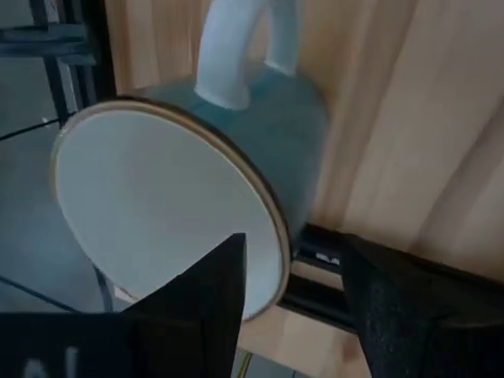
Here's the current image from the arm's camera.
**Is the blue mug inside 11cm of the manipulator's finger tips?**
Yes.

